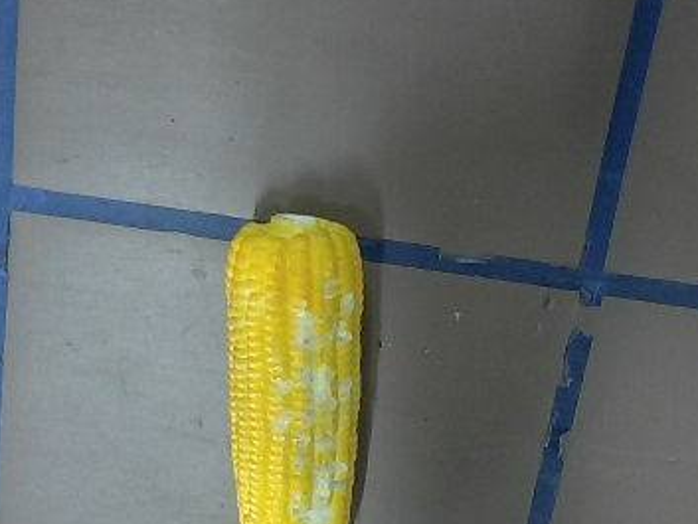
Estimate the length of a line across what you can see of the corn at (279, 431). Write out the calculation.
Physical span ≈ 4.6 cm
Endpoints: (232, 431), (354, 431)
Span in the image = 354 − 232 = 122 px
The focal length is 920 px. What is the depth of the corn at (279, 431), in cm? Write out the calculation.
Depth = focal length × physical span / span in the image = 920 × 4.6 / 122 = 34.7 cm
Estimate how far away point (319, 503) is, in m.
0.350
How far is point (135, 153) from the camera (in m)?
0.358
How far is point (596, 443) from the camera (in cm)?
39.0
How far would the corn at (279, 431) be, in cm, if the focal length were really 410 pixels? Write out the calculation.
Depth = focal length × physical span / span in the image = 410 × 4.6 / 122 = 15.5 cm
